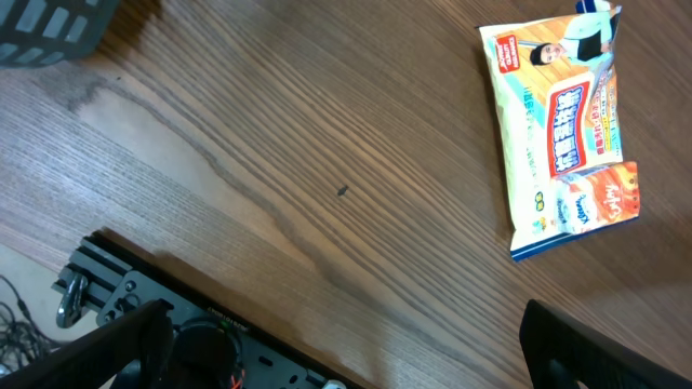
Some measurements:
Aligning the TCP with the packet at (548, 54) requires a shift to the right.
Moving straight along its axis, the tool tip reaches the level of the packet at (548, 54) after 0.239 metres.
